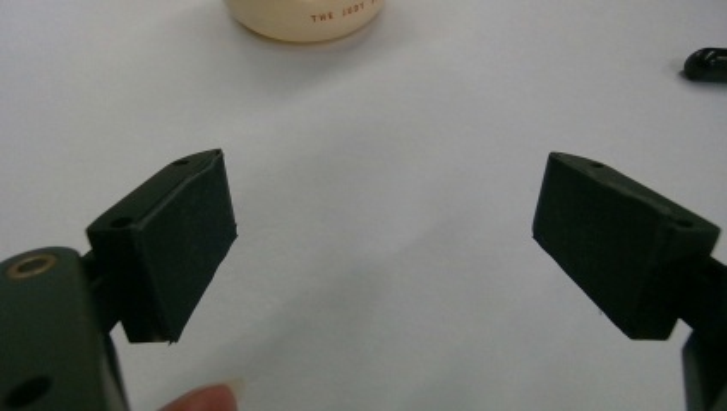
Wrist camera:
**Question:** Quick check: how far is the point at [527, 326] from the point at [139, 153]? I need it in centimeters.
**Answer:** They're about 18.0 centimeters apart.

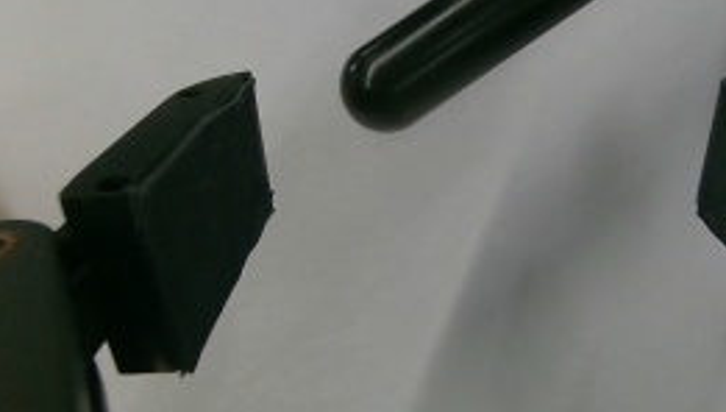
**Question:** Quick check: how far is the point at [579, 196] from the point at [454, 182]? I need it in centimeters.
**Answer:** They're about 3.3 centimeters apart.

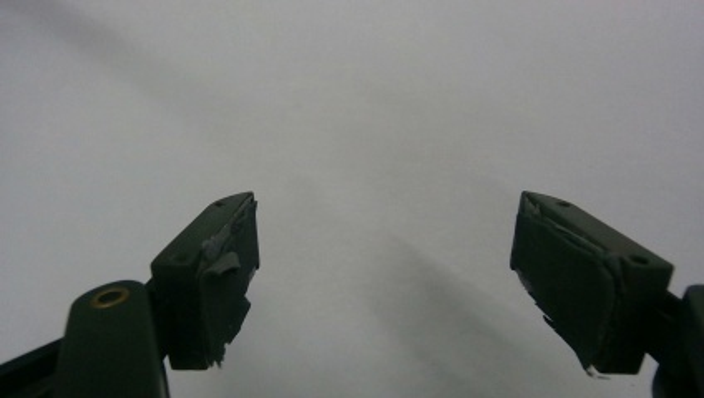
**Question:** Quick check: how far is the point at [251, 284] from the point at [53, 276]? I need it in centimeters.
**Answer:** They're about 8.5 centimeters apart.

